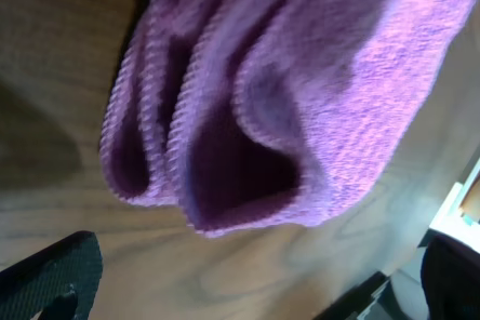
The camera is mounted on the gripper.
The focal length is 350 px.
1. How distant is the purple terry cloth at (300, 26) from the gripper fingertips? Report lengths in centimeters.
6 centimeters.
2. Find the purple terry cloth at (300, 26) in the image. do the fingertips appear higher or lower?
The fingertips are lower in the image.
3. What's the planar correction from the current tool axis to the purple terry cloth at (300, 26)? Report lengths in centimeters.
Right 1 centimeter, then up 6 centimeters.
